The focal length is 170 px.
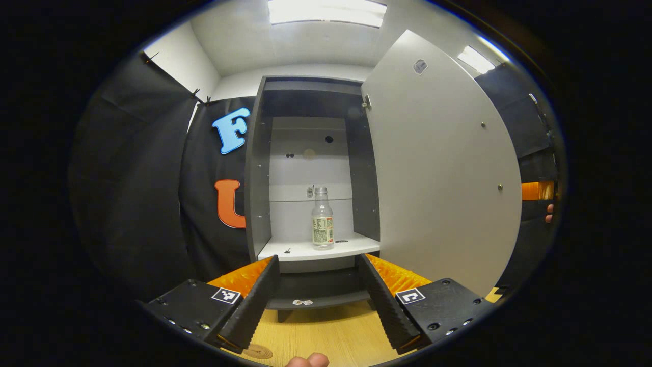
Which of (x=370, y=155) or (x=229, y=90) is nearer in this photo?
(x=370, y=155)

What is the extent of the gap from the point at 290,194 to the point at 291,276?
383 mm

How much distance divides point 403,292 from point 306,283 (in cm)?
56.2

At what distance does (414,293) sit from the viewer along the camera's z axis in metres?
0.064

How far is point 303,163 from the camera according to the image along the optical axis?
2.173ft

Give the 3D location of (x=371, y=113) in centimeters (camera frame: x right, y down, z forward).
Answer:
(14.6, -24.7, 44.7)

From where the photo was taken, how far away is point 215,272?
2.237 ft

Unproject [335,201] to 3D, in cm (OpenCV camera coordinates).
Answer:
(4.9, 7.9, 67.1)

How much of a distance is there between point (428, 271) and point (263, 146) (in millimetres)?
594

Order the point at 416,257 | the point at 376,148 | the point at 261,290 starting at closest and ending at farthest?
the point at 261,290 → the point at 416,257 → the point at 376,148

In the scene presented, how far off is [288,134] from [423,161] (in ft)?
1.845

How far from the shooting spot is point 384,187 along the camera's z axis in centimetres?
41.5

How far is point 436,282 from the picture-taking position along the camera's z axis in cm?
6.8

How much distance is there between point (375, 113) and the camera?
0.424 m

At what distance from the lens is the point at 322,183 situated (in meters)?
0.666

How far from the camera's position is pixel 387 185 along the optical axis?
39.8 centimetres

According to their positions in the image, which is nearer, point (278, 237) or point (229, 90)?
point (278, 237)

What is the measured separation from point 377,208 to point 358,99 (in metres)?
0.435

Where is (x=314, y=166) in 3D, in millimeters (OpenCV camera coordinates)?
(-42, -82, 669)

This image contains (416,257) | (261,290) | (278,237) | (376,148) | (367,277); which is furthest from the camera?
(278,237)

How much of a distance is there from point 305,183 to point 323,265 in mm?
399

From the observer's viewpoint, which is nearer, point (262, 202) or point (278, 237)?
point (262, 202)

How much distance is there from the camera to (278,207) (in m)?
0.623
